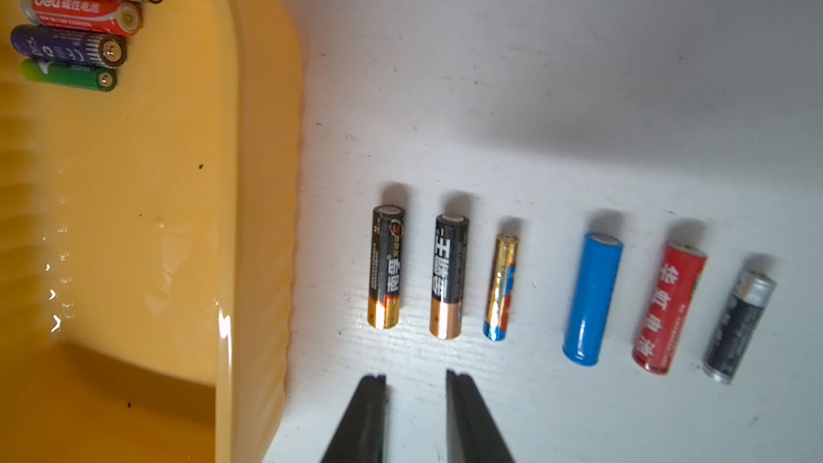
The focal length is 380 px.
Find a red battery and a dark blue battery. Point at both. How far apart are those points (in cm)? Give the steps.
Red battery: pixel (683, 261), depth ≈ 13.8 cm
Dark blue battery: pixel (600, 261), depth ≈ 14.4 cm
Difference in the image plane ≈ 2.7 cm
Depth difference = 14.4 − 13.8 = 0.6 cm
Total distance = √(difference in the image plane² + depth difference²) = √(2.7² + 0.6²) = 2.8 cm
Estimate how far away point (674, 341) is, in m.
0.143
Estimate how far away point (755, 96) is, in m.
0.136
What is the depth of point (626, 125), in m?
0.145
